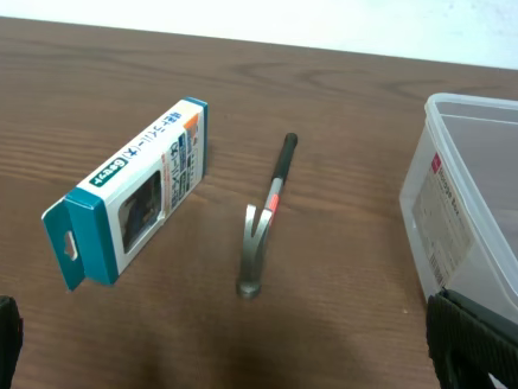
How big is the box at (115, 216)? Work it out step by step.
Physical size ≈ 14.6 cm
Edges: (59, 264), (207, 139)
Apparent size = sqrt((207 - 59)^2 + (264 - 139)^2) = 194 px
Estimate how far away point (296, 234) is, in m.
0.31
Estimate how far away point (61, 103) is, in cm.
43.2
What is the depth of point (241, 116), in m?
0.43
